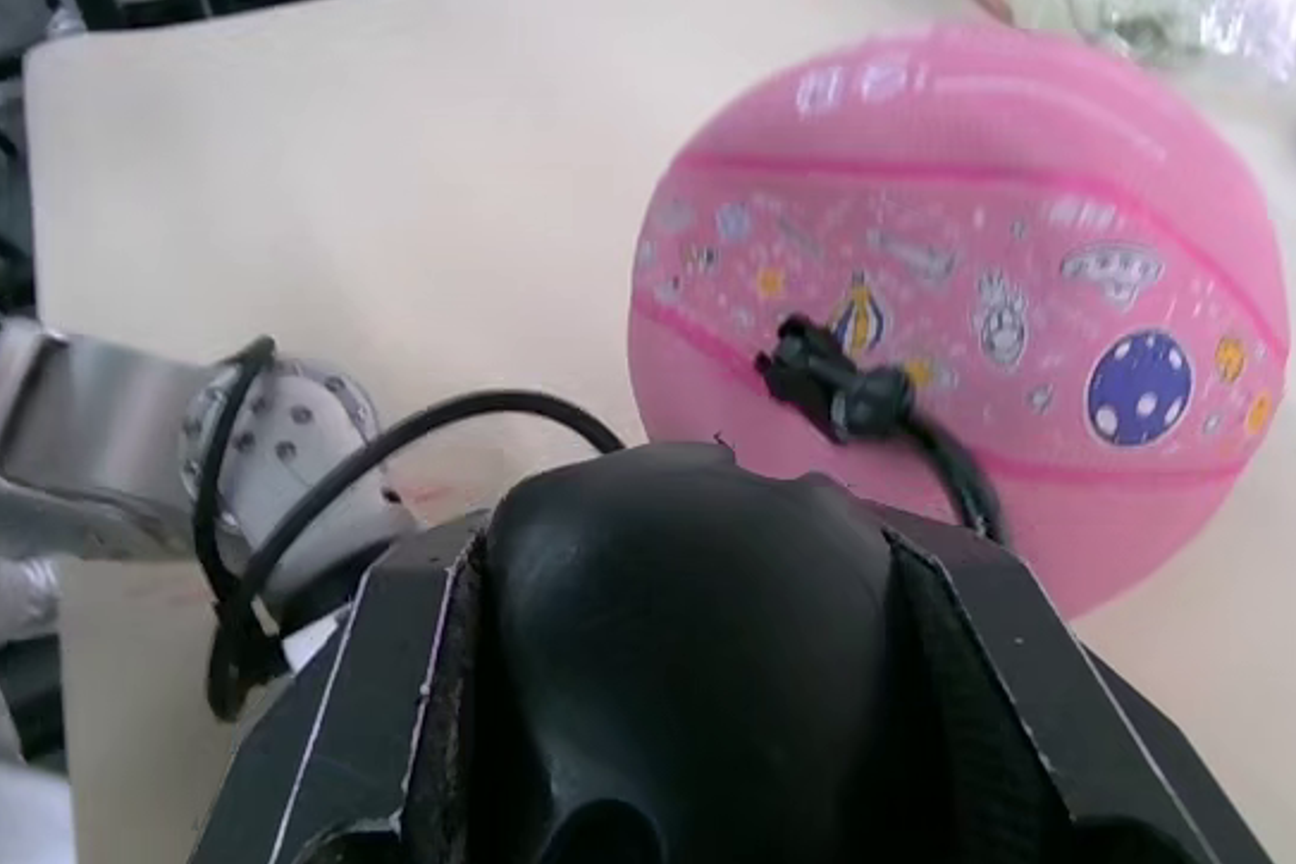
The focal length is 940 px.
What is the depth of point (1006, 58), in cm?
22.4
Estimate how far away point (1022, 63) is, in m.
0.222
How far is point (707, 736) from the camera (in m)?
0.066
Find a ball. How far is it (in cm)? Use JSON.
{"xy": [1006, 218], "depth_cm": 20.9}
